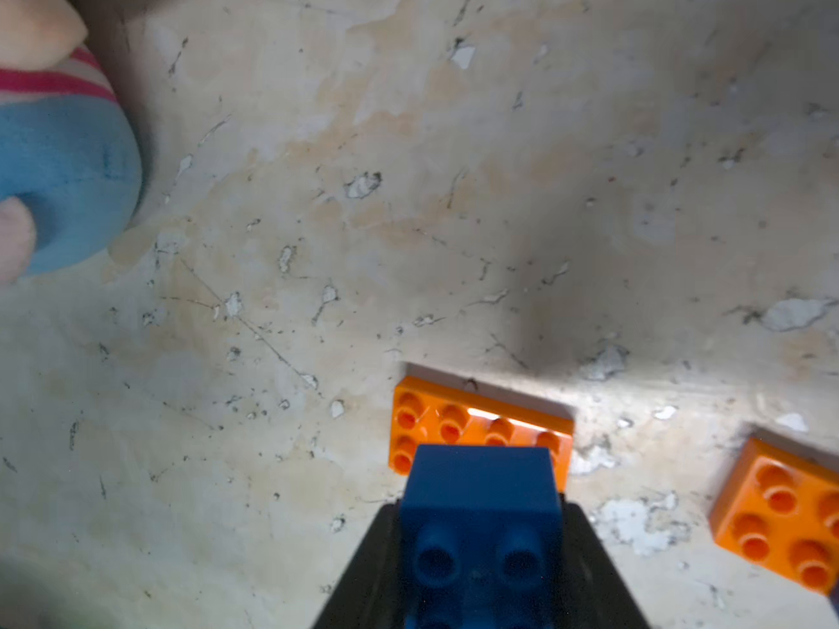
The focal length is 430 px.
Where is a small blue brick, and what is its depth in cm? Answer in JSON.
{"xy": [479, 540], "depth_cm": 7.9}
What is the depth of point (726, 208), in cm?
12.1
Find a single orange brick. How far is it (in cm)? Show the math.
Location: (483, 422)
Opposite edges: (391, 424), (573, 443)
Size in the image = √((573 − 391)² + (443 − 424)²) = 183 px
Real size ≈ 6.3 cm
Depth = focal length × real size / size in the image = 430 × 6.3 / 183 = 14.8 cm
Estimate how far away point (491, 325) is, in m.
0.147
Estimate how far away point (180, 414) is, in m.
0.196
